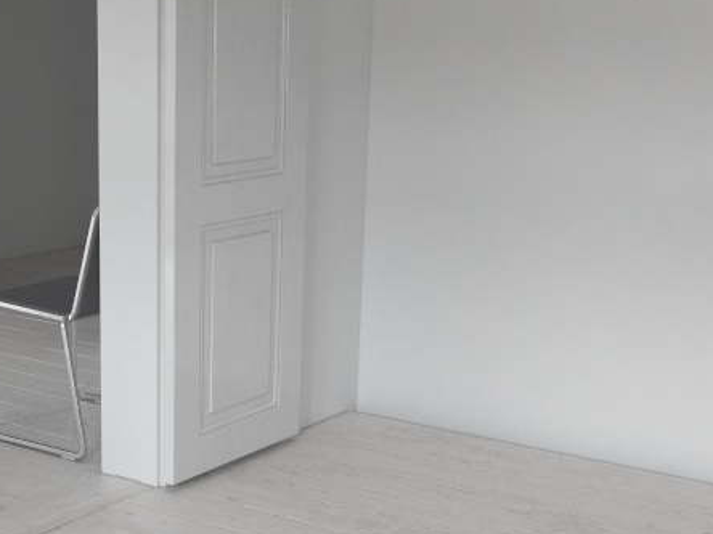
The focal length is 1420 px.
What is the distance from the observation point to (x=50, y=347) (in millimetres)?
5790

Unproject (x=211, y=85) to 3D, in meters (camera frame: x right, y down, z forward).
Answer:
(-0.41, -0.51, 4.03)

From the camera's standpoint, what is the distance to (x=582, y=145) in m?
4.53

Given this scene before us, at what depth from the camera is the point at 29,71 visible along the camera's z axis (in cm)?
773

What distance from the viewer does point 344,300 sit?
16.2ft

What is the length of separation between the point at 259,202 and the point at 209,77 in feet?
1.47

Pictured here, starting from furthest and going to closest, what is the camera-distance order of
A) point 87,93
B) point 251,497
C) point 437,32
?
point 87,93, point 437,32, point 251,497

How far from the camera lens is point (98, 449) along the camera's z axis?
447 centimetres

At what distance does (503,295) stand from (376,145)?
0.68 m

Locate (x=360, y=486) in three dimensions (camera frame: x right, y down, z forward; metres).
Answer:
(0.01, 0.66, 4.22)

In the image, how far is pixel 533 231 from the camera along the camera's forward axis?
15.3ft

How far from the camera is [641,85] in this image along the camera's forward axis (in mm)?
4410

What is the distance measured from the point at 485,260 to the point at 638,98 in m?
0.72

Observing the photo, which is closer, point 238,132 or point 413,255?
point 238,132

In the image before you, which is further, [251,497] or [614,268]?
[614,268]

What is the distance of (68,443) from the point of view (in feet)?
14.8

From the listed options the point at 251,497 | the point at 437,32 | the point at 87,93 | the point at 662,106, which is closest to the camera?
the point at 251,497

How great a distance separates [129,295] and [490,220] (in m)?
1.28

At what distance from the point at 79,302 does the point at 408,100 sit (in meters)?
1.31

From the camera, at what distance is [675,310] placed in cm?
444

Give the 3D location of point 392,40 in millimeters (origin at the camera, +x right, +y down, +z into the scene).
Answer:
(115, -745, 4824)

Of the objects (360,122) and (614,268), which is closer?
(614,268)

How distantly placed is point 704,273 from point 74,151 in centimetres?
462
